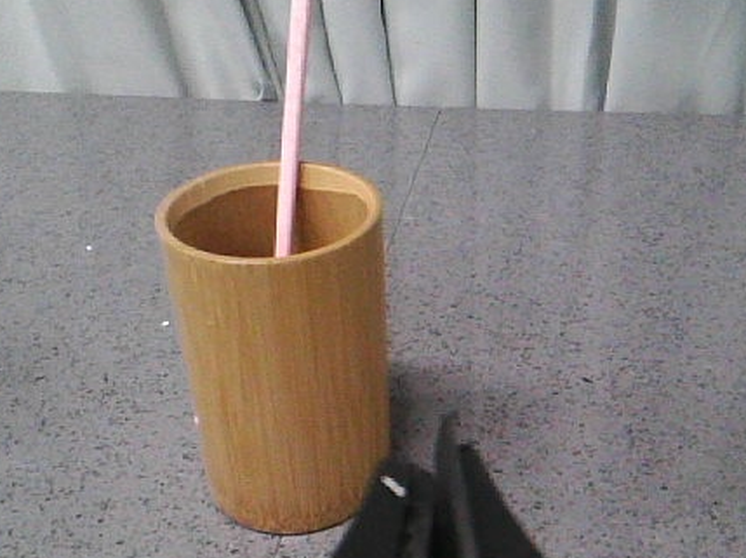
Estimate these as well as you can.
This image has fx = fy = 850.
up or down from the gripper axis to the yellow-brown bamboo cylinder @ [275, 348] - Down.
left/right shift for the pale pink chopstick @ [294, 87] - 2.0 inches left.
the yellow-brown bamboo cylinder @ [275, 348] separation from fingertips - 7.3 inches.
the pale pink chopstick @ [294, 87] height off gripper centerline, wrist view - 1.1 inches up.
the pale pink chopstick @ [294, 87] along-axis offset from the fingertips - 9.1 inches.
